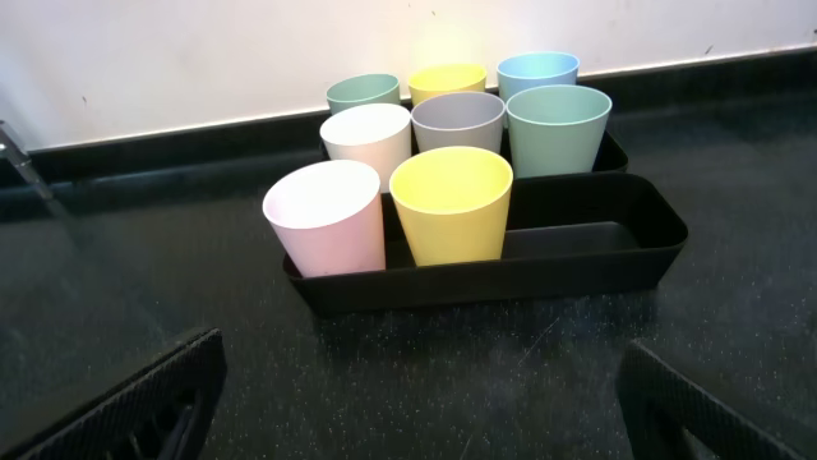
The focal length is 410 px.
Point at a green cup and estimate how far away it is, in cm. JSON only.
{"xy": [559, 113], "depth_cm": 37.1}
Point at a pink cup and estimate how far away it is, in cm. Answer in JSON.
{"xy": [322, 202], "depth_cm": 31.2}
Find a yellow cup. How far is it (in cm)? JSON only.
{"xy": [449, 184], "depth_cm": 32.0}
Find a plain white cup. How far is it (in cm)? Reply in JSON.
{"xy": [384, 119], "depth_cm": 37.8}
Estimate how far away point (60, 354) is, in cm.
31.2
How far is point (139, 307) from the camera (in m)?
0.34
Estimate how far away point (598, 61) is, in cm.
48.1
